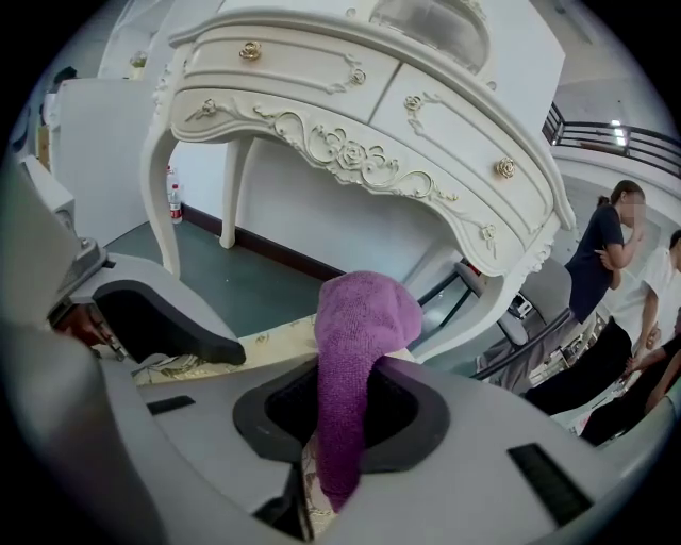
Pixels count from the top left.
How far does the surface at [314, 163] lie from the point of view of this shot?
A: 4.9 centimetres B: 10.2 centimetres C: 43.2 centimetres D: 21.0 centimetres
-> D
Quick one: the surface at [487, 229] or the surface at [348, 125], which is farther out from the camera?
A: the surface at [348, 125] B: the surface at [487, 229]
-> B
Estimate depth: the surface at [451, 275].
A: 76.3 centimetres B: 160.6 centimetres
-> A
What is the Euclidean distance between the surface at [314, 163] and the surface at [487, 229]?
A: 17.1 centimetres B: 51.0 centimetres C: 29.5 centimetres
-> C
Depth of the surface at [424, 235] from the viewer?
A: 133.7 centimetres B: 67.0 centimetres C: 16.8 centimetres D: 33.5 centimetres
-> B
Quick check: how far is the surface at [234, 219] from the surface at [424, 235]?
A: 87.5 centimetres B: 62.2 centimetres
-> A
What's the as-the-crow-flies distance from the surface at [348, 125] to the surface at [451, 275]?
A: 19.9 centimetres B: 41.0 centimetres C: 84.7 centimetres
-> C
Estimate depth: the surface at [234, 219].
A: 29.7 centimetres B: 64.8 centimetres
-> B
